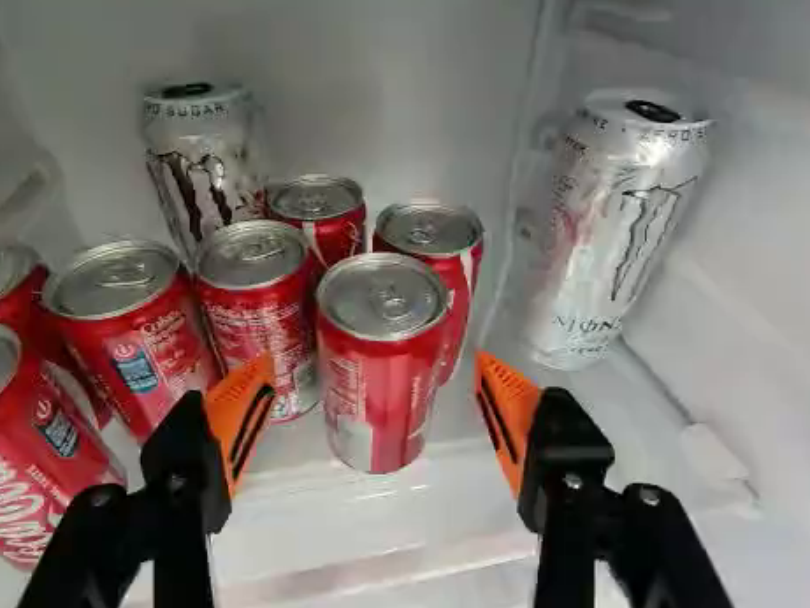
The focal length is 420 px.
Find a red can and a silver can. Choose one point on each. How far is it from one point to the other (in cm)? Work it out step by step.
Red can: at (382, 369), depth: about 16.3 cm
Silver can: at (201, 167), depth: about 21.7 cm
Offset across the image: about 13.3 cm
Depth offset = 21.7 - 16.3 = 5.4 cm
Distance = sqrt(offset across the image^2 + depth offset^2) = sqrt(13.3^2 + 5.4^2) = 14.4 cm
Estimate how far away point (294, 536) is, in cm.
19.5
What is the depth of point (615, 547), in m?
0.109
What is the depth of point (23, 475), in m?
0.148
